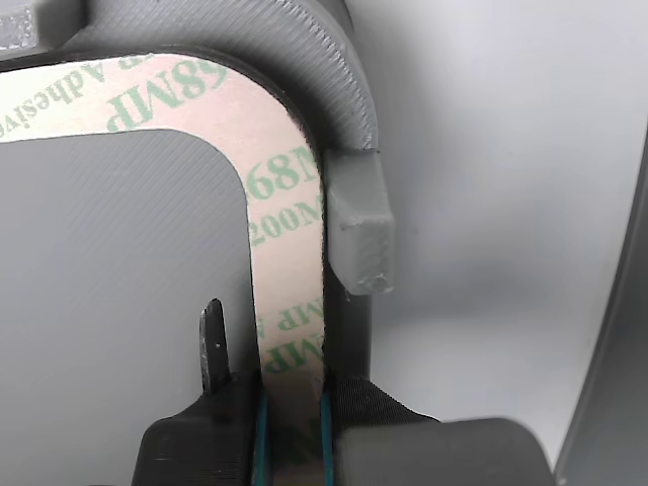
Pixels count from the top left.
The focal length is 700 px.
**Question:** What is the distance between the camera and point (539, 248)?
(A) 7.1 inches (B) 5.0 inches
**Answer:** A

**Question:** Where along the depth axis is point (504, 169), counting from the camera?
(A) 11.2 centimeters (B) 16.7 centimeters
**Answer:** B

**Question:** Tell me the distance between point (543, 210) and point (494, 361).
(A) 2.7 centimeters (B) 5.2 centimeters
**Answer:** B

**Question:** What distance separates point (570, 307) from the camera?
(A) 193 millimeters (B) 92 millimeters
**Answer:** A

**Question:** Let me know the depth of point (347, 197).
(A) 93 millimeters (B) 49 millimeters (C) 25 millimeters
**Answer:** A

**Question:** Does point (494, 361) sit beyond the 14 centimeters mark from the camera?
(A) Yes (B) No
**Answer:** A

